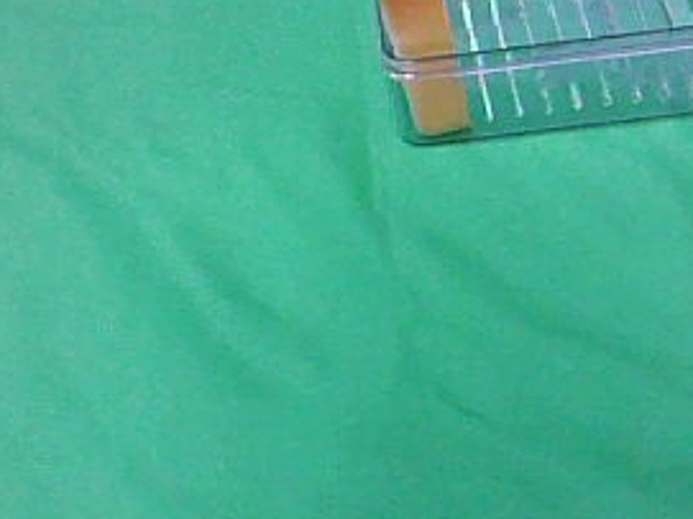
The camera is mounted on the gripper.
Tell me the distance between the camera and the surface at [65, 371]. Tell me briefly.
Estimated at 16.3 inches.
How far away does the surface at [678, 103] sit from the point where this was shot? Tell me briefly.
About 17.9 inches from the camera.
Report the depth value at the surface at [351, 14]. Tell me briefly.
Roughly 19.6 inches from the viewpoint.
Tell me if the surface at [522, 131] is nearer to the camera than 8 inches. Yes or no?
No
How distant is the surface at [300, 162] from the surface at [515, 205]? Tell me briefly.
Estimated: 3.1 inches.
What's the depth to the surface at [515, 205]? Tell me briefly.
Looks like 17.3 inches.
